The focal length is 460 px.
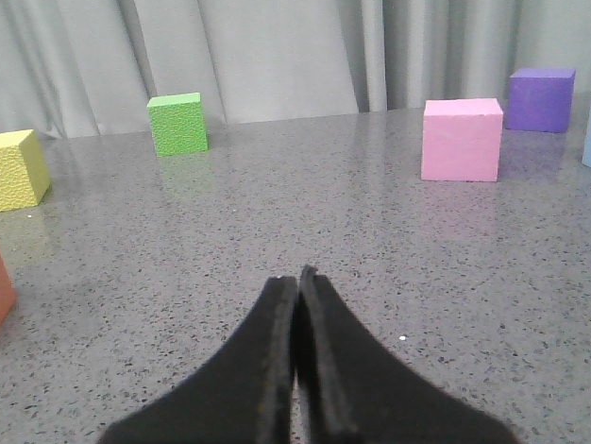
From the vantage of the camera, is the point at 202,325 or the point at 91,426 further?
the point at 202,325

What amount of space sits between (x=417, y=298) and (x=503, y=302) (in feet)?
0.145

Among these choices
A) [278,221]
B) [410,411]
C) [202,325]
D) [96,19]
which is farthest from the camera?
[96,19]

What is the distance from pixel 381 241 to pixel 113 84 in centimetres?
49.2

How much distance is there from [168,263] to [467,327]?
0.196 m

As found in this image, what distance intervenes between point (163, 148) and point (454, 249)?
0.374 meters

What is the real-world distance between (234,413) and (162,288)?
245 mm

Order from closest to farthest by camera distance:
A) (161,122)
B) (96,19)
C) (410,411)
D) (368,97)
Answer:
(410,411) < (161,122) < (96,19) < (368,97)

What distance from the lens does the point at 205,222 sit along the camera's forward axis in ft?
1.237

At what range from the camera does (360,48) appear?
2.167 feet

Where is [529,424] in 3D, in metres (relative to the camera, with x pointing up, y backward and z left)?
(-0.078, -0.185, -0.091)

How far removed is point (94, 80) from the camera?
638 millimetres

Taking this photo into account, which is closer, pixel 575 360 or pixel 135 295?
pixel 575 360

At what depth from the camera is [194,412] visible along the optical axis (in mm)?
62

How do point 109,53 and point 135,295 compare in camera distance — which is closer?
point 135,295

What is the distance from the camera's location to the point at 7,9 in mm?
617

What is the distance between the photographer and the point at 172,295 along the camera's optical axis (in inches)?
11.28

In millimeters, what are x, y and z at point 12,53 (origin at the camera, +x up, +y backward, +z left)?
(232, -631, 389)

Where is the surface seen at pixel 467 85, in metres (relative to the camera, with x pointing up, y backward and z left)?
(0.203, -0.682, -0.256)

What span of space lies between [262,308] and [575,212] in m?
0.318

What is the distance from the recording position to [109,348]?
0.247 meters

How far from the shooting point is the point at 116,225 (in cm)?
38.7

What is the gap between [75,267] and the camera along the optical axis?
1.078 ft
